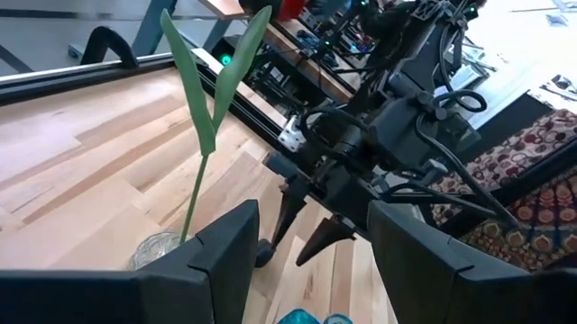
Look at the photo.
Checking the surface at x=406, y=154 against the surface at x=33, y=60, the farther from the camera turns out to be the surface at x=33, y=60.
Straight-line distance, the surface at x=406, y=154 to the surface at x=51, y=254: 36.0 cm.
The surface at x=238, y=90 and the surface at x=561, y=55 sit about 447.6 cm from each other.
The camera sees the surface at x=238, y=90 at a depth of 73.3 cm.
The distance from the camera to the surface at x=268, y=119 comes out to 71.3 cm.
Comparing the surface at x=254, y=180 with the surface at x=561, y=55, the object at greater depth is the surface at x=561, y=55.
